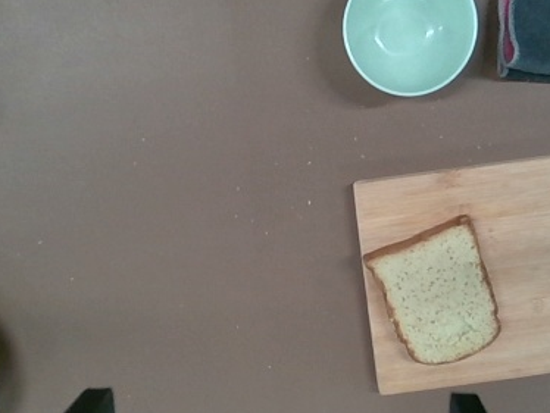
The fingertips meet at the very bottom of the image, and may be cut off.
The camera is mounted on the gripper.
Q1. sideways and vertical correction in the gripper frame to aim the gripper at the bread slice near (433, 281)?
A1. right: 126 mm, down: 72 mm

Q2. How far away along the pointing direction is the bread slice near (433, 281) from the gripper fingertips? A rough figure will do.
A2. about 412 mm

